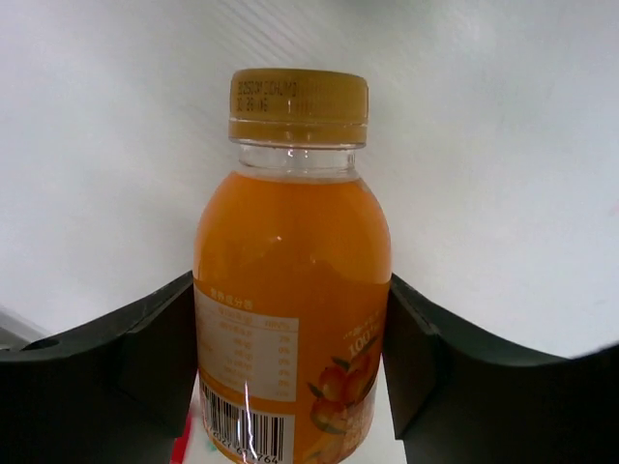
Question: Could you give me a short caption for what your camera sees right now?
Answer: A bottle of orange drink with a golden-brown cap is held between two black gripper fingers.

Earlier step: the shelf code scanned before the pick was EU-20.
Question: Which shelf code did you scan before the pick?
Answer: EU-20

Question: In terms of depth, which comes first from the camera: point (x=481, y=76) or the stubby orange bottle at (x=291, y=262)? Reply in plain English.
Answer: the stubby orange bottle at (x=291, y=262)

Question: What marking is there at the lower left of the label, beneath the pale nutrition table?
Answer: There is a barcode of dark vertical lines on a white patch.

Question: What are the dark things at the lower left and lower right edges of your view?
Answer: Your gripper's fingers

